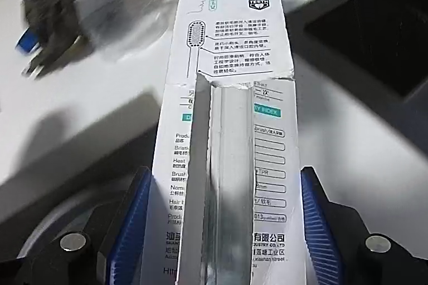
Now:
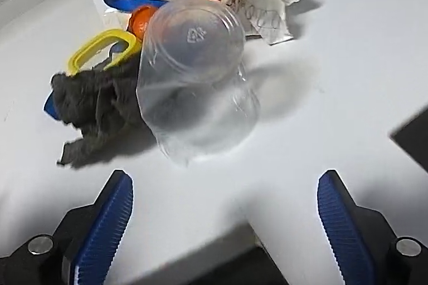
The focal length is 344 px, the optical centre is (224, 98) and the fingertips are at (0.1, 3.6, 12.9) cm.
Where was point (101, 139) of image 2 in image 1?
[52, 43]
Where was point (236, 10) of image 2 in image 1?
out of view
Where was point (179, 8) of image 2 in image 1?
out of view
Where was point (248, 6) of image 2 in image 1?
out of view
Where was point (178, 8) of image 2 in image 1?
out of view
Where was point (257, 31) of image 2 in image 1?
out of view
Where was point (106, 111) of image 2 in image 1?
[56, 20]
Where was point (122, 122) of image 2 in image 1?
[70, 33]
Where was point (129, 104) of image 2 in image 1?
[71, 15]
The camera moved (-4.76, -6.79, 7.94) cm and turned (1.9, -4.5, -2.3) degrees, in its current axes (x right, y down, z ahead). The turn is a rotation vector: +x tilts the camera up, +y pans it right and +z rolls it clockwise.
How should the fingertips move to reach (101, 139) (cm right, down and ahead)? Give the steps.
Same point in image 1: (52, 43)
Lens distortion: too large to triangulate
Depth by eye ≈ 20.4 cm
Right of the camera ≈ -7.7 cm
Down from the camera ≈ 2.6 cm
From the fingertips = (right, down, depth) − fingertips = (-7.7, 2.6, 20.4) − (0.1, 3.6, 12.9) = (-7.8, -1.0, 7.5) cm
If I closed now, would that point be between the fingertips? no
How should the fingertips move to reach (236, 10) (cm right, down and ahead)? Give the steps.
Same point in image 1: out of view, so can't triangulate
Depth by eye ≈ 25.8 cm
Right of the camera ≈ 0.9 cm
Down from the camera ≈ -6.8 cm
From the fingertips = (right, down, depth) − fingertips = (0.9, -6.8, 25.8) − (0.1, 3.6, 12.9) = (0.8, -10.4, 12.9) cm
If I closed now, would that point be between the fingertips? no
